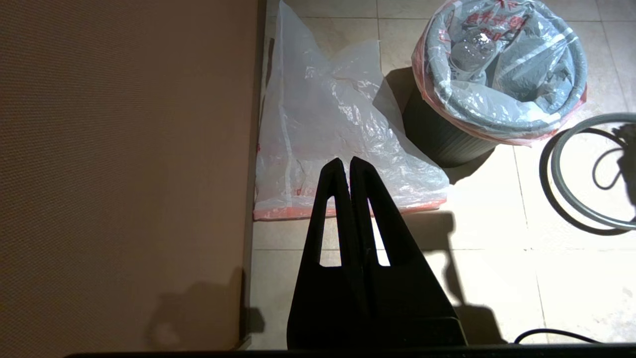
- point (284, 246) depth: 0.700 m
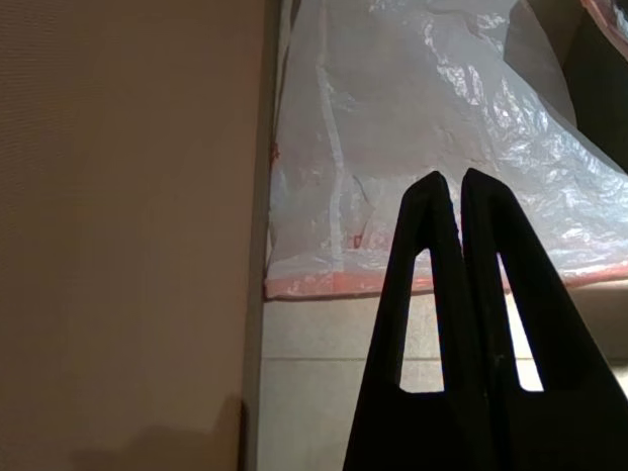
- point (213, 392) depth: 0.542 m
